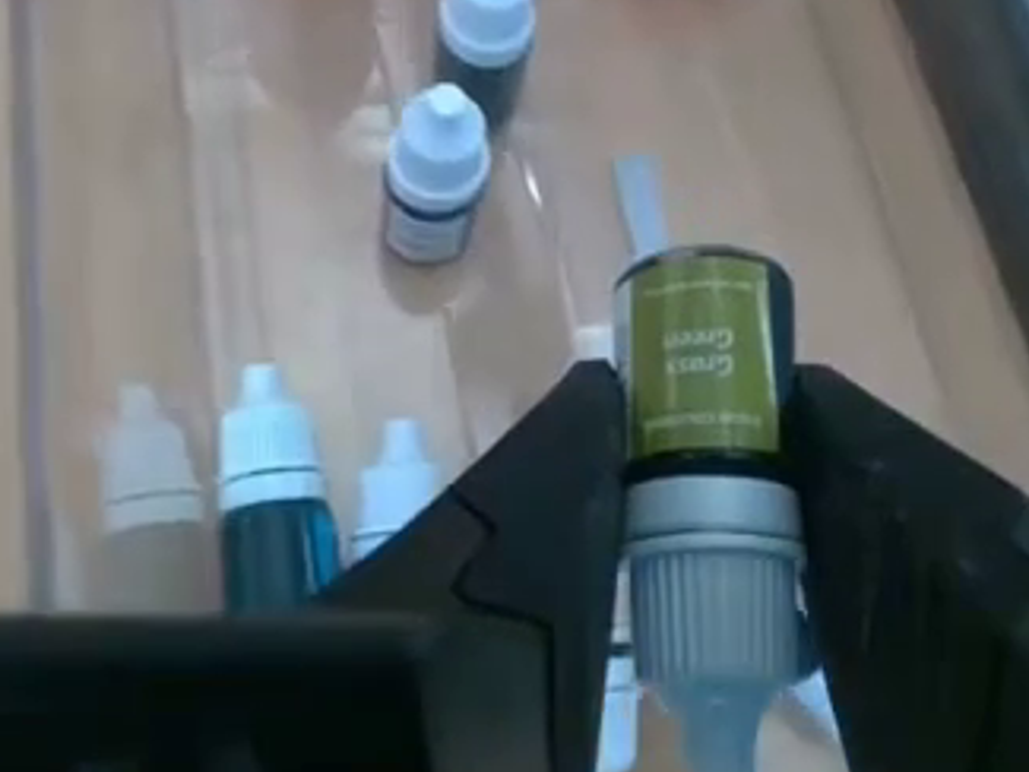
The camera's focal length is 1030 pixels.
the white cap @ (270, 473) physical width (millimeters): 14
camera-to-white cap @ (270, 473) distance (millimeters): 158
